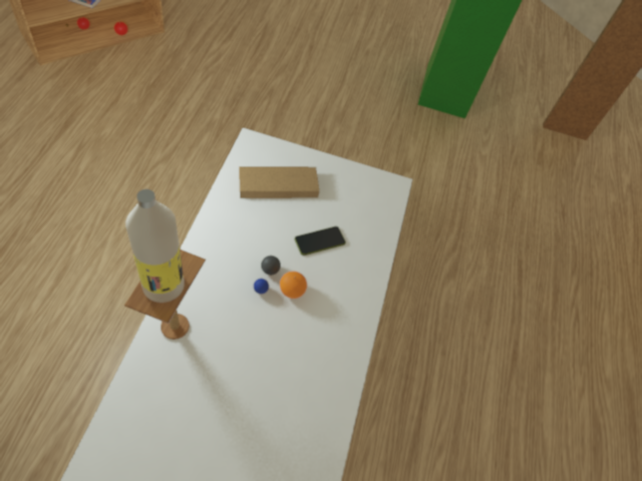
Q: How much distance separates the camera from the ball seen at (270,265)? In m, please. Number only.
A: 1.48
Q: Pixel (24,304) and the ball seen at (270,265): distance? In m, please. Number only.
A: 1.16
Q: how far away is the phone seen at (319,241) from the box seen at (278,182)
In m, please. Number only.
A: 0.22
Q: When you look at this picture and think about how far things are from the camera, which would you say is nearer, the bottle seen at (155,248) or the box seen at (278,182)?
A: bottle
